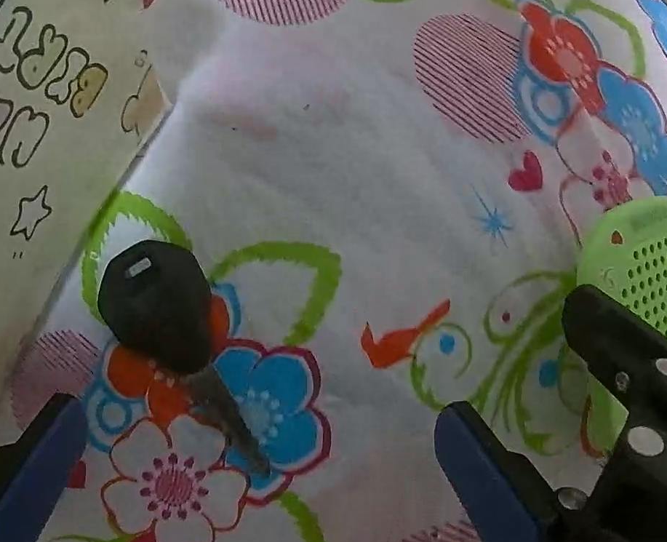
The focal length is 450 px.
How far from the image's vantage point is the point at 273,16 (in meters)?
0.148

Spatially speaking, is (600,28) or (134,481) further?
(600,28)

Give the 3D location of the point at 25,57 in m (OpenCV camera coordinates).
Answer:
(-0.051, -0.038, 0.057)

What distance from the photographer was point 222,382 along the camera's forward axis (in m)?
0.119

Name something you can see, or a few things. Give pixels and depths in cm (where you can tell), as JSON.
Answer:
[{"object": "black-headed key", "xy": [165, 320], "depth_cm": 11.4}, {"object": "flowered tablecloth", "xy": [327, 116], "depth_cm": 14.2}, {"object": "speaker", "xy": [654, 275]}]

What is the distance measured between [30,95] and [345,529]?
0.137 metres

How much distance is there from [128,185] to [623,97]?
0.744 ft

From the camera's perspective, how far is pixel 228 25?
143 mm

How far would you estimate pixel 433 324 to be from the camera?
5.31 inches

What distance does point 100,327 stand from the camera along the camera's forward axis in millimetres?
116

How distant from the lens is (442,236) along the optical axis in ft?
0.463

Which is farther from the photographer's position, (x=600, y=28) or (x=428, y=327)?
(x=600, y=28)

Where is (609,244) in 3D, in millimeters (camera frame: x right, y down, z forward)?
(85, -8, 118)

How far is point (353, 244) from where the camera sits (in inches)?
5.31

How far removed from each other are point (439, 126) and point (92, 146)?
4.45 inches

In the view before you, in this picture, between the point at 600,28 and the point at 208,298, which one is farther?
the point at 600,28

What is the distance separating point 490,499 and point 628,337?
0.168 feet

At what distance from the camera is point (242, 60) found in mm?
141
